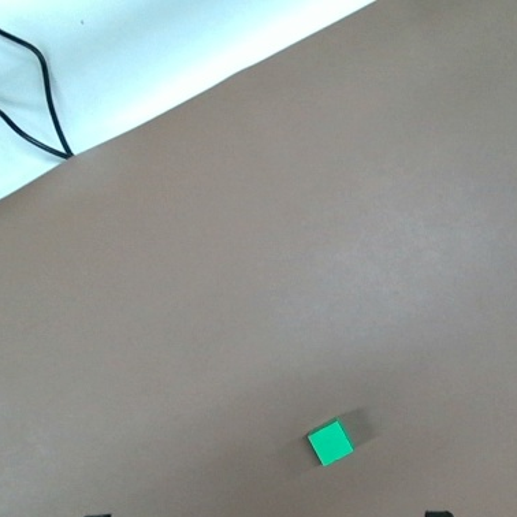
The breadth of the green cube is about 3.7 centimeters.
